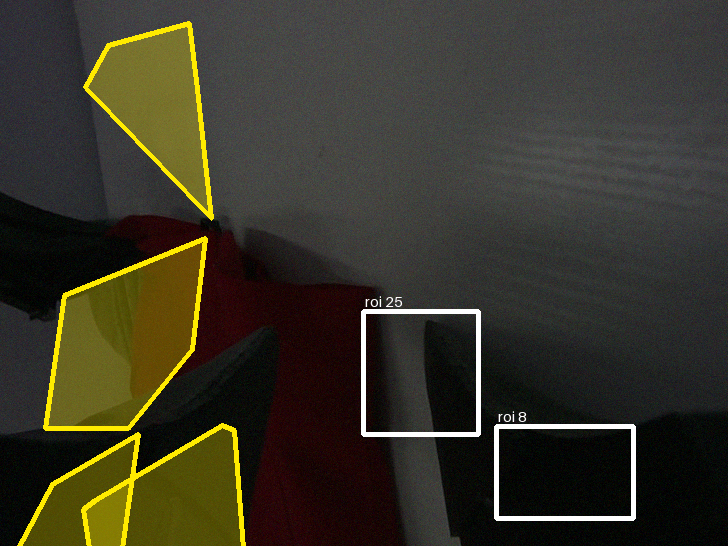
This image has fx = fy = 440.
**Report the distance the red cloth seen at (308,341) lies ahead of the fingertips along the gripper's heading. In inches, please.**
0.6 inches

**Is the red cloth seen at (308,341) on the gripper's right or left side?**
Left

